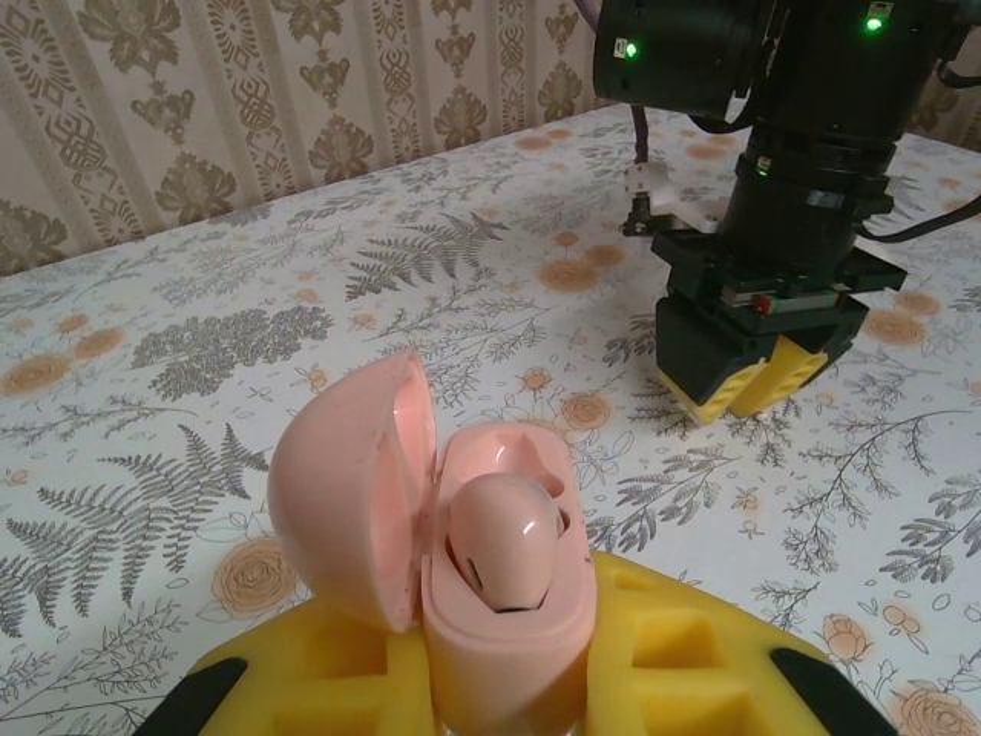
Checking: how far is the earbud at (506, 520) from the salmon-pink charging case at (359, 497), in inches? 0.7 inches
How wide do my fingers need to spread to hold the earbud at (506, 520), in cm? 1.4 centimeters
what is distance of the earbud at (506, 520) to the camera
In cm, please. 7.2 centimeters
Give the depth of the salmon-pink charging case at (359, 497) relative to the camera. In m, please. 0.071 meters
